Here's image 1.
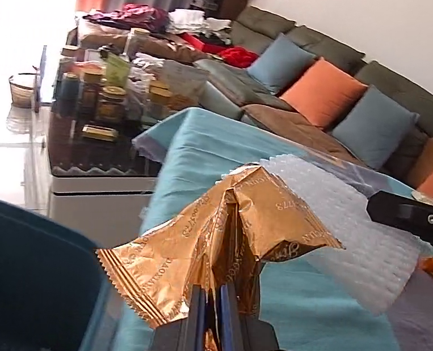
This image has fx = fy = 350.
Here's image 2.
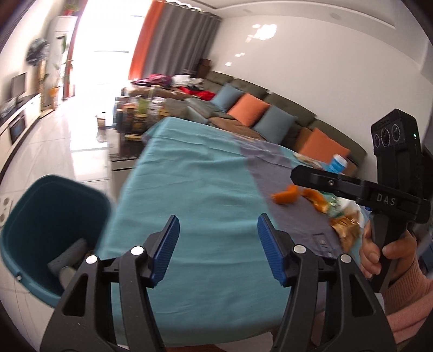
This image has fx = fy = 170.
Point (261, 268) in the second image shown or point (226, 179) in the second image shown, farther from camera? point (226, 179) in the second image shown
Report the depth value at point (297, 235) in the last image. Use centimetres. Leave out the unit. 20.2
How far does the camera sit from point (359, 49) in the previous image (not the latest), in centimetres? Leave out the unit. 227.9
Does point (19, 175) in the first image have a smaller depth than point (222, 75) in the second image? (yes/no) Yes.
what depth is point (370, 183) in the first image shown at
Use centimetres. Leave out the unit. 51.8
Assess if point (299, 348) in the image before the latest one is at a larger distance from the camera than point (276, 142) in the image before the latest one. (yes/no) No.
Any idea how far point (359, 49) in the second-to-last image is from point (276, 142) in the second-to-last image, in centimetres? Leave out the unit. 219.6
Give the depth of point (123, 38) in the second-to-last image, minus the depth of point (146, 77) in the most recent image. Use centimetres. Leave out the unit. -73.5
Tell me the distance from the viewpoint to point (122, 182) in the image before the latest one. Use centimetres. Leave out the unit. 88.0
